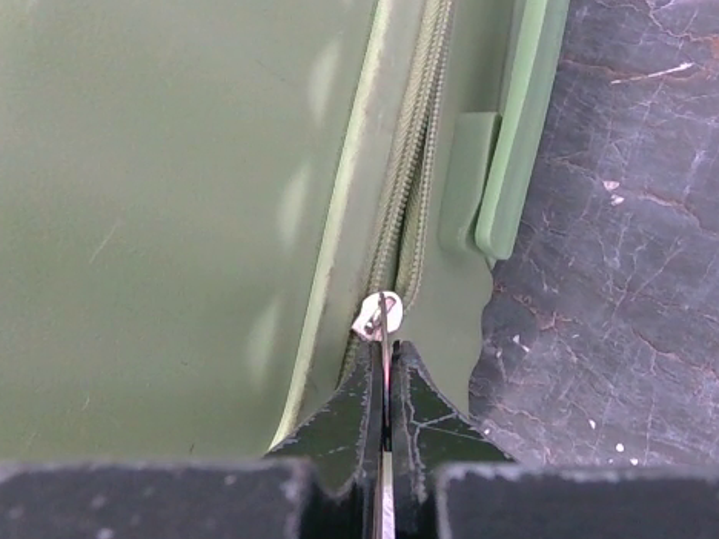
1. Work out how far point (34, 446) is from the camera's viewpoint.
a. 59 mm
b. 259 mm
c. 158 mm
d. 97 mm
d
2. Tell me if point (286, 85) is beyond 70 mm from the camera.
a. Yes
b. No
a
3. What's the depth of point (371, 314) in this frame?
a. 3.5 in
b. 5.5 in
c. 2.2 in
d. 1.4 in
b
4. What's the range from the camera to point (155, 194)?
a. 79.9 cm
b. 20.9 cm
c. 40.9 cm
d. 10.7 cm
d
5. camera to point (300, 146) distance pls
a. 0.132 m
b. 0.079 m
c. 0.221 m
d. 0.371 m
a
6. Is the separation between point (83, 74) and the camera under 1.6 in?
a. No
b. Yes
a
